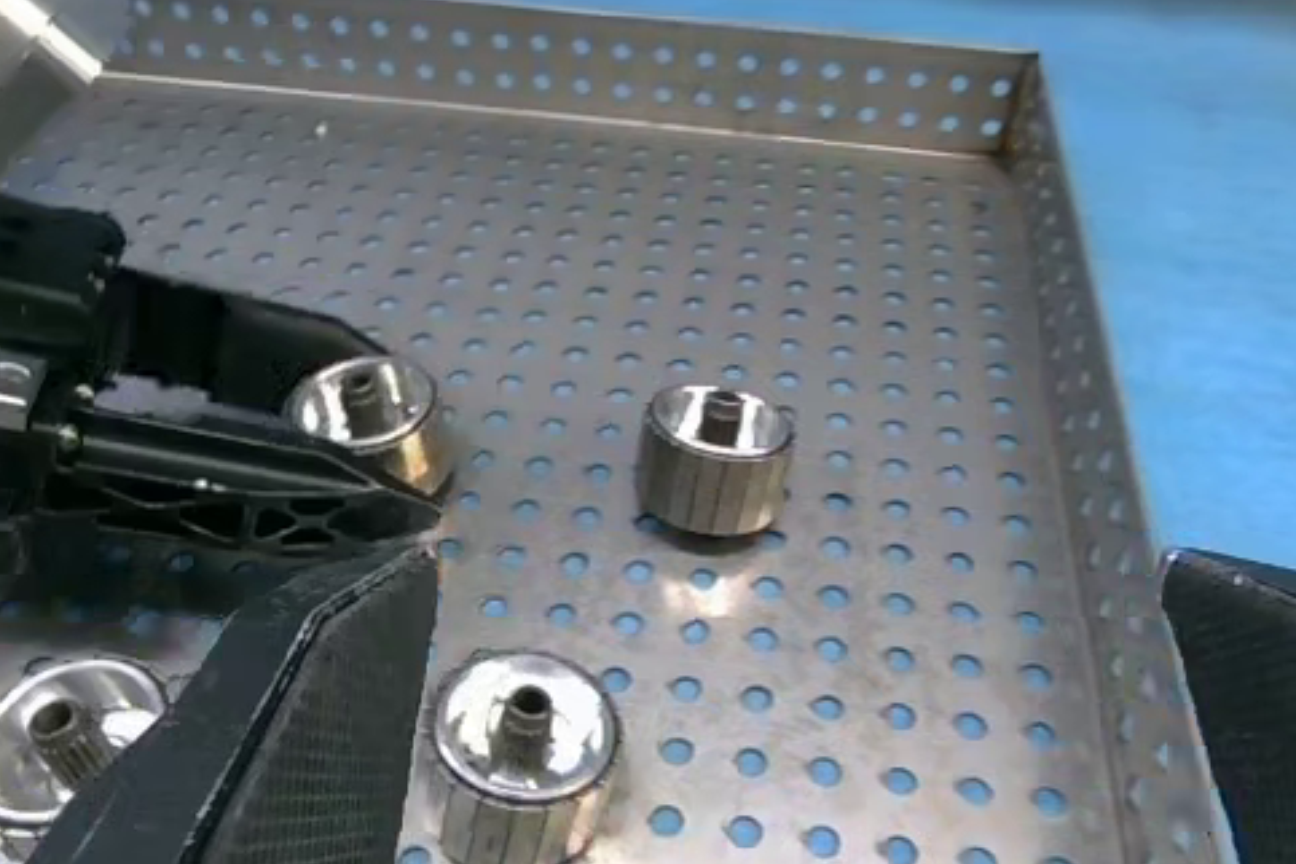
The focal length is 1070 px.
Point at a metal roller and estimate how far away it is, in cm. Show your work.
Position in the image: (715, 446)
Endpoints: (639, 450), (787, 471)
Size in the image = sqrt((787 - 639)**2 + (471 - 450)**2) = 149 px
True size ~ 3.4 cm
Depth = focal length * true size / size in the image = 1070 * 3.4 / 149 = 24.4 cm
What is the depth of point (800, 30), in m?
0.357
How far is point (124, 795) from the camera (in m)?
0.062
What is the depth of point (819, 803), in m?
0.199
